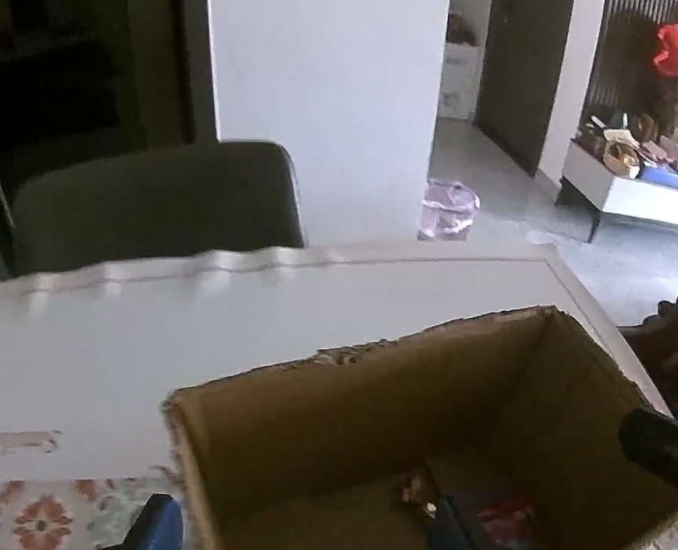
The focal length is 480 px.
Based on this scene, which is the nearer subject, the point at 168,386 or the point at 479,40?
the point at 168,386

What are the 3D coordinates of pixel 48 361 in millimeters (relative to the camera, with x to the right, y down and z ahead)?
(-286, 74, 407)

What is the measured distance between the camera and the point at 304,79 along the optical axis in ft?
3.845

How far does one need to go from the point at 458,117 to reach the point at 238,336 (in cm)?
334.2

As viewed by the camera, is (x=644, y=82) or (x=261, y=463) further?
(x=644, y=82)

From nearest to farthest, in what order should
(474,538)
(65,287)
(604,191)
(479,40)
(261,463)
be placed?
(474,538) → (261,463) → (65,287) → (604,191) → (479,40)

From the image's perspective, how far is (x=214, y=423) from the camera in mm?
216

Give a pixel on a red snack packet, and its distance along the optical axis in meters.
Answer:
[505, 512], 0.298 meters

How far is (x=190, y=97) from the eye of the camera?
3.799 ft

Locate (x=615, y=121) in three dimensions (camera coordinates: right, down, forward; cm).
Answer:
(137.0, -84.0, 204.3)

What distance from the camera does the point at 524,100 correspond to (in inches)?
105.66

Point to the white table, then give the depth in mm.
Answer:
(2,364), 400 mm

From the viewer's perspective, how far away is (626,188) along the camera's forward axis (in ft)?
6.305

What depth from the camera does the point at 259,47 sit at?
109.7cm

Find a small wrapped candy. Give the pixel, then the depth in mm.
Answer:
(414, 491), 313 mm

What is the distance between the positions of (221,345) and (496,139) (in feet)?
10.091

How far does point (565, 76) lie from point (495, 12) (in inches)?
38.40

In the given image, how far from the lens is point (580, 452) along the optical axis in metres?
0.262

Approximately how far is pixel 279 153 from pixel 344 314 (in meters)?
0.222

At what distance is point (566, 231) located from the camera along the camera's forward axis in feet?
7.169

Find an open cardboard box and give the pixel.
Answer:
(314, 442)
